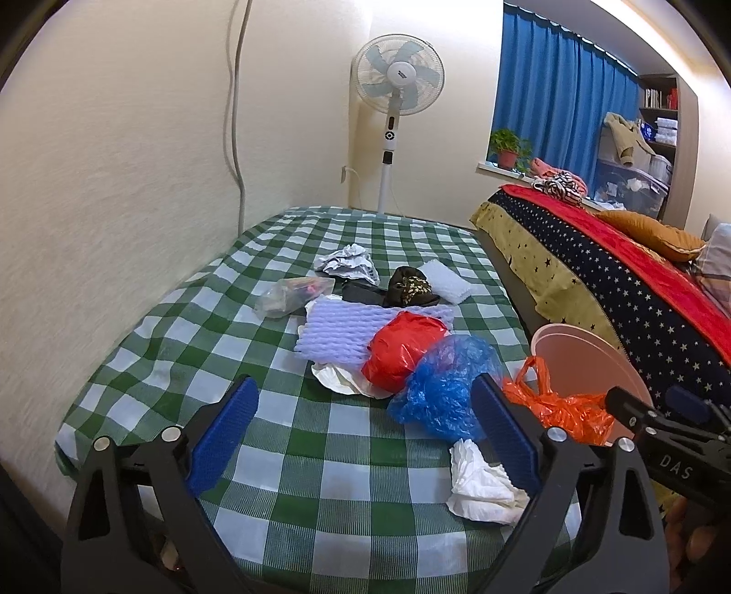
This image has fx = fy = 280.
> depth check: the spot at pixel (505,166) vs the spot at pixel (407,534), which is farther
Answer in a sentence.
From the camera's viewpoint, the farther of the spot at pixel (505,166) and the spot at pixel (407,534) is the spot at pixel (505,166).
> What's the depth of the spot at pixel (376,392) in this frame, in cm? Answer in a sentence.
Seen from the camera, the spot at pixel (376,392) lies at a depth of 22.8 cm.
> Depth estimate for the spot at pixel (536,411), please. Measure in cm. Answer in a sentence.
Measured from the camera, the spot at pixel (536,411) is 17.1 cm away.
> whether the spot at pixel (213,344) is farther from the viewer than the spot at pixel (440,174)
Nope
> I want to know how far the spot at pixel (308,326) is from the camera. Measure in cm. Answer in a sentence.
The distance from the camera to the spot at pixel (308,326) is 26.0 cm.
> Using depth, how far is the spot at pixel (505,166) from the spot at pixel (376,392), in cm? Answer in a sentence.
The actual distance between the spot at pixel (505,166) and the spot at pixel (376,392) is close to 199.3 cm.
